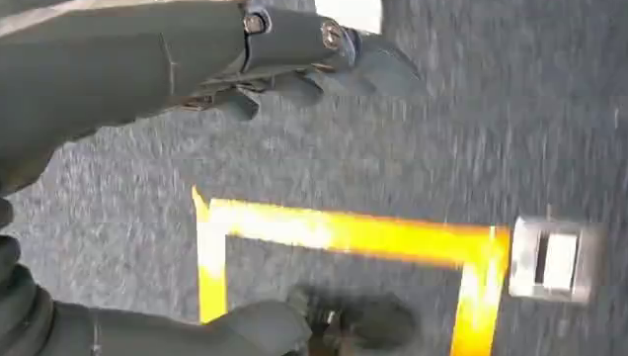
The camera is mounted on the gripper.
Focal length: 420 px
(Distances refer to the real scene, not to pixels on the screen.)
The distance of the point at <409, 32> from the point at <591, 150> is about 310 mm.
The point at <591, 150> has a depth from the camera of 596 mm.
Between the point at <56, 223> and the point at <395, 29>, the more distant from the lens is the point at <56, 223>.
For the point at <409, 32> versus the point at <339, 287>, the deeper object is the point at <339, 287>.
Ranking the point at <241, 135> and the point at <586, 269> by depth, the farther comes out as the point at <241, 135>.
